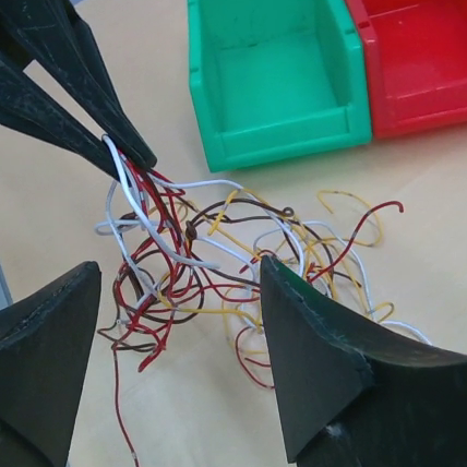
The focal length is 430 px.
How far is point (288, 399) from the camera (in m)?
0.105
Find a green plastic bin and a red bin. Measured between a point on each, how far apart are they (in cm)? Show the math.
Green plastic bin: pixel (277, 80), depth ≈ 39.8 cm
Red bin: pixel (447, 19), depth ≈ 37.6 cm
Offset across the image ≈ 15.4 cm
Depth offset = 39.8 − 37.6 = 2.2 cm
Distance = √(offset across the image² + depth offset²) = √(15.4² + 2.2²) = 15.6 cm
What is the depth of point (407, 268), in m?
0.276
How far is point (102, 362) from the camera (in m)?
0.305
